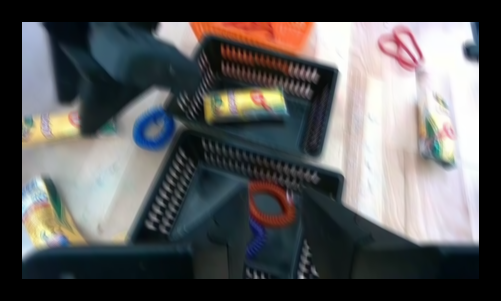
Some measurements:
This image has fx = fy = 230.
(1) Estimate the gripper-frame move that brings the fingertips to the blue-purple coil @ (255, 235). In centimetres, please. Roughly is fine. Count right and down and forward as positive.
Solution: [-1, +10, +9]
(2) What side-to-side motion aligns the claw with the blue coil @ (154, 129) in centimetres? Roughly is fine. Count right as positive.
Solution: -13
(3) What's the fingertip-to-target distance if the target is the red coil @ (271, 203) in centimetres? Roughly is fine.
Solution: 14
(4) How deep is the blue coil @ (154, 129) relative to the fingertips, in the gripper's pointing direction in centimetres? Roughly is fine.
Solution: 17
